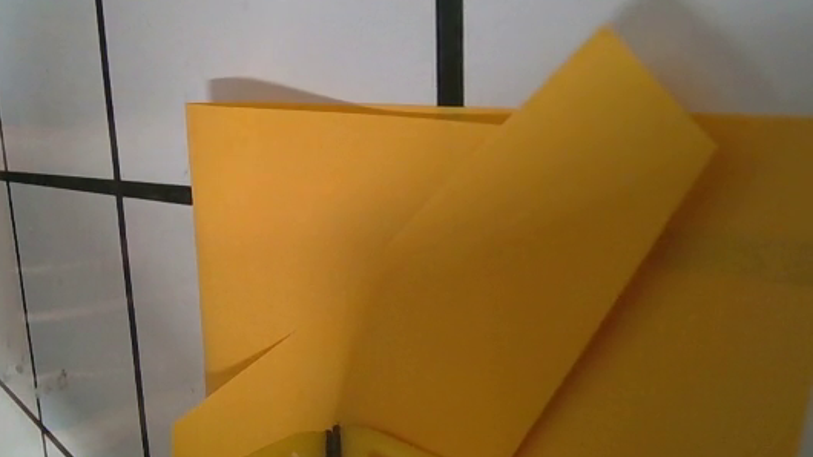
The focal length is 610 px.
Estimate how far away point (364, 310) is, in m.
0.087
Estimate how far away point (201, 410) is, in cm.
12.8
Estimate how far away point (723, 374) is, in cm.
5.5
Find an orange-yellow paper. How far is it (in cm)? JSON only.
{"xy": [456, 333], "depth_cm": 7.6}
